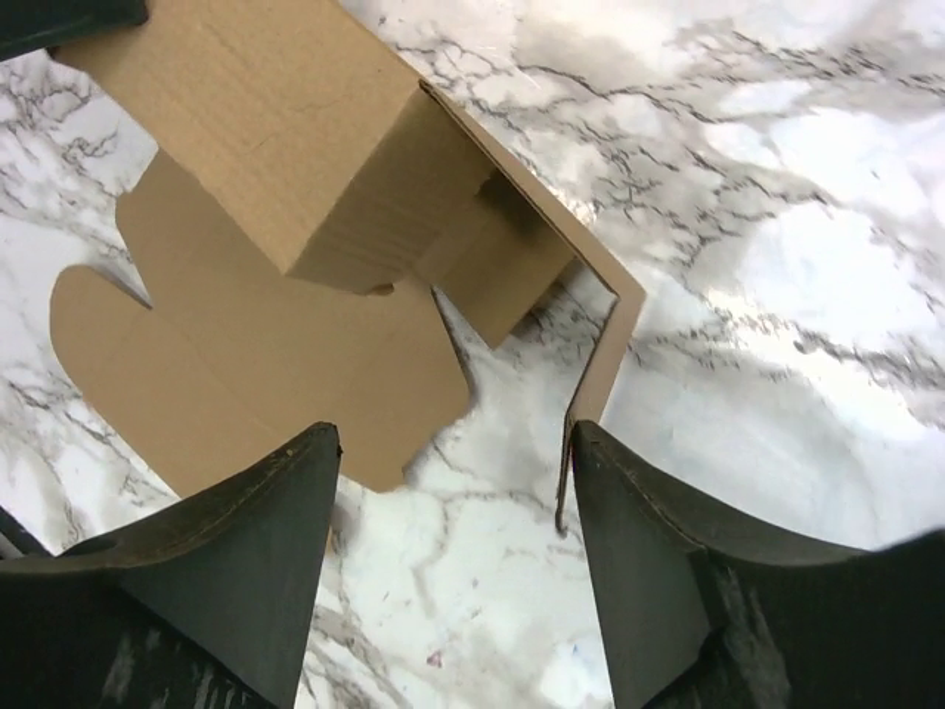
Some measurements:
Exercise: find the lateral displacement from the fingertips to the carton at (x=319, y=188). In inches, please.
left by 1.2
What's the approach distance from the fingertips to the carton at (x=319, y=188) in inches?
1.5
